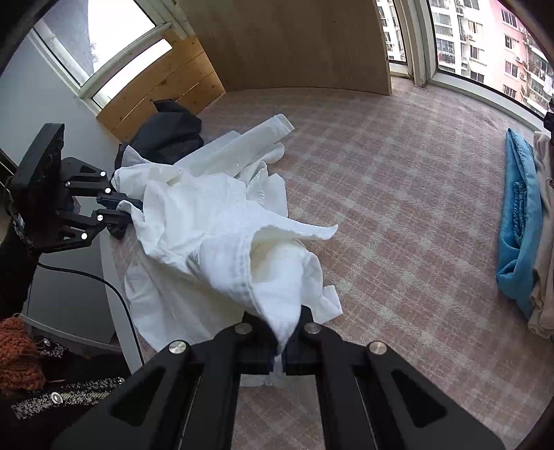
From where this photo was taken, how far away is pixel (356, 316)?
168 millimetres
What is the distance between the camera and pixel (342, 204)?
226 millimetres
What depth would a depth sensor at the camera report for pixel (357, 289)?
179 millimetres
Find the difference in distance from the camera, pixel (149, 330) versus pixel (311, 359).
115 millimetres
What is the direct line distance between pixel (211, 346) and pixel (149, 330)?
175 millimetres
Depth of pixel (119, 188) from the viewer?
193 millimetres
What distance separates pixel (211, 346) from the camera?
67 millimetres
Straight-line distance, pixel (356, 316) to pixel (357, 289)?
25 millimetres
